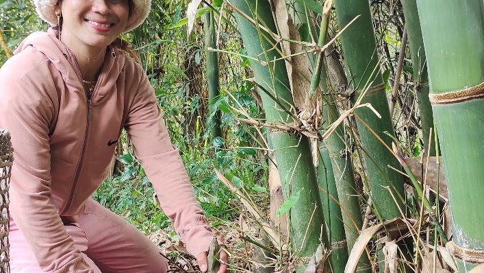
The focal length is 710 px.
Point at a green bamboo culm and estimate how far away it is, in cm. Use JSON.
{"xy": [413, 34], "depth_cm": 164.4}
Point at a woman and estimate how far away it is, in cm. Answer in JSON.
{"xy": [83, 136], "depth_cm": 198.8}
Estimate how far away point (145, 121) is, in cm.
213.3
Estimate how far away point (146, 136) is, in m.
2.124
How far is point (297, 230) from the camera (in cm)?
155.7
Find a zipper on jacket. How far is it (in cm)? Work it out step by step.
Position in the image: (87, 125)
Edge pixels: (65, 212), (110, 46)
Span in the image = sqrt((110 - 65)^2 + (212 - 46)^2) = 172 px
Actual span: about 47.9 cm
Depth = focal length * actual span / span in the image = 710 * 47.9 / 172 = 197.7 cm
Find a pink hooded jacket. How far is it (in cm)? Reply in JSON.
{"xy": [81, 151], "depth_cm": 201.4}
